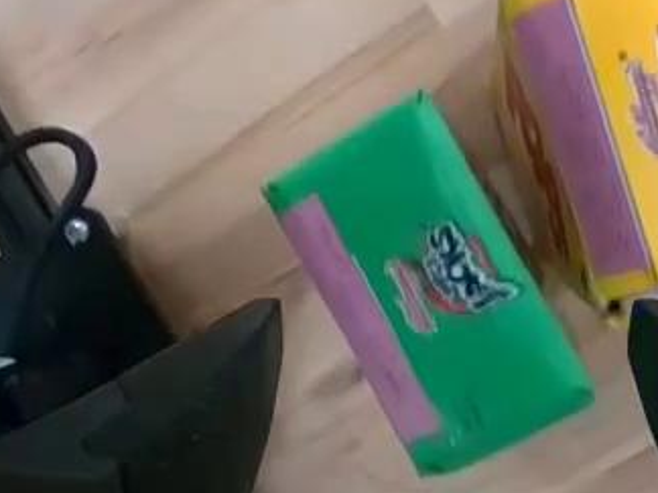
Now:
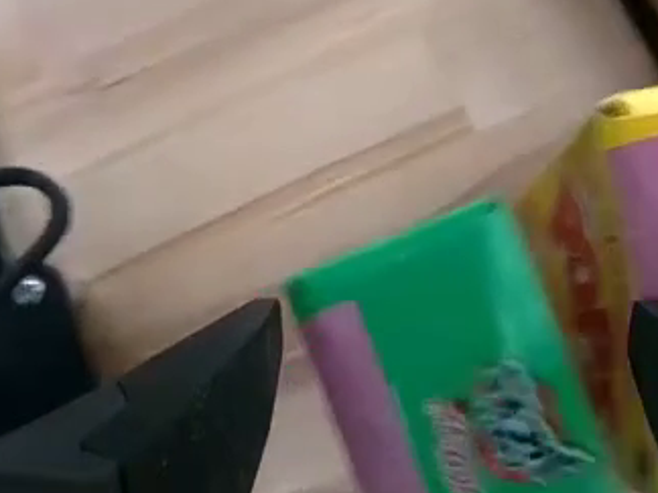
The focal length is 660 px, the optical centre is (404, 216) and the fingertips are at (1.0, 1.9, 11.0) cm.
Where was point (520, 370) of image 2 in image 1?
[451, 227]
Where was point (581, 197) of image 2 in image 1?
[517, 68]
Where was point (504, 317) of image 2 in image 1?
[441, 187]
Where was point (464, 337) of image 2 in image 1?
[408, 209]
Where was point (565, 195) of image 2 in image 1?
[509, 70]
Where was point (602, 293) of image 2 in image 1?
[544, 147]
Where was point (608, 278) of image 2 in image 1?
[543, 133]
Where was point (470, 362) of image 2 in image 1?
[415, 227]
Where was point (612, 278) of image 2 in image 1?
[544, 132]
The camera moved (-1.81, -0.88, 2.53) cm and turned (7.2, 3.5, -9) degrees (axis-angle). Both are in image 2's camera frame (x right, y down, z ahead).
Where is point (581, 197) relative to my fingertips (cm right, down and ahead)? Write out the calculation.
Match in image 1: (517, 68)
Lens distortion: small
Corrected for the turn = (517, 68) rotated by (-7.2, -3.5, 9) degrees = (489, 170)
Shift in x = 489 − 581 = -92 px
Pixels from centre = 489 − 404 = 85 px
Depth = (focal length × move right − pixels from centre × move ahead) ÷ shift = (660 × (-1.81) − 85 × 2.53) ÷ (-92) = (-1194.6 − 215.05) ÷ (-92) = -1409.65 ÷ (-92) = 15.3 cm
Right of the camera = (x − centre x) × depth ÷ focal length = (581 − 404) × 15.3 ÷ 660 = 4.1 cm
Down from the camera = (y − centre y) × depth ÷ focal length = (197 − 216) × 15.3 ÷ 660 = -0.4 cm
From the fingertips = (right, down, depth) − fingertips = (4.1, -0.4, 15.3) − (1.0, 1.9, 11.0) = (3.1, -2.3, 4.3) cm
Between the fingers? no
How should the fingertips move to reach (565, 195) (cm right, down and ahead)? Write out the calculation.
Match in image 1: (509, 70)
Lens distortion: small
Corrected for the turn = (509, 70) rotated by (-7.2, -3.5, 9) degrees = (481, 170)
Shift in x = 481 − 565 = -84 px
Pixels from centre = 481 − 404 = 77 px
Depth = (focal length × move right − pixels from centre × move ahead) ÷ shift = (660 × (-1.81) − 77 × 2.53) ÷ (-84) = (-1194.6 − 194.81) ÷ (-84) = -1389.41 ÷ (-84) = 16.5 cm
Right of the camera = (x − centre x) × depth ÷ focal length = (565 − 404) × 16.5 ÷ 660 = 4.0 cm
Down from the camera = (y − centre y) × depth ÷ focal length = (195 − 216) × 16.5 ÷ 660 = -0.5 cm
From the fingertips = (right, down, depth) − fingertips = (4.0, -0.5, 16.5) − (1.0, 1.9, 11.0) = (3.0, -2.4, 5.5) cm
Between the fingers? no
